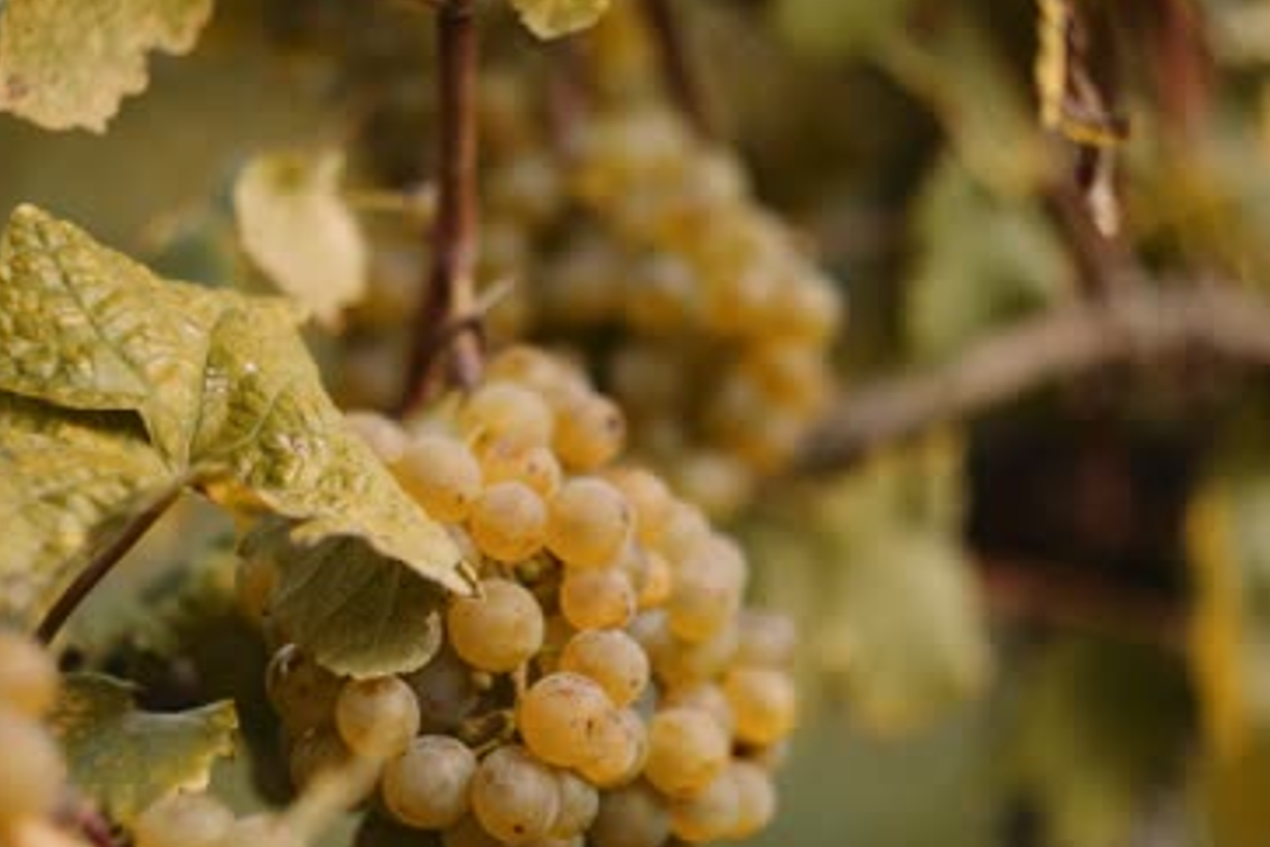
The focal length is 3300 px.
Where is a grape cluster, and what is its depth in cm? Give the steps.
Location: (635, 288)
Opposite edges: (383, 229), (827, 390)
Size in the image = √((827 − 383)² + (390 − 229)²) = 472 px
Real size ≈ 9.0 cm
Depth = focal length × real size ÷ size in the image = 3300 × 9.0 ÷ 472 = 62.9 cm
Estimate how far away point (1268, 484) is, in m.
0.855
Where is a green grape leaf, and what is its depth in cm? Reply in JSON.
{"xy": [197, 386], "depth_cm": 41.8}
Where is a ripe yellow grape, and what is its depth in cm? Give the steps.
Location: (516, 796)
Opposite edges: (495, 750), (533, 838)
Size in the image = √((533 − 495)² + (838 − 750)²) = 96 px
Real size ≈ 1.2 cm
Depth = focal length × real size ÷ size in the image = 3300 × 1.2 ÷ 96 = 41.2 cm
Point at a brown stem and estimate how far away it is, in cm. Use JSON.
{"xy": [1072, 355], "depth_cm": 80.1}
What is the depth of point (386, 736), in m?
0.410
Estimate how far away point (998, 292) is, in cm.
77.3
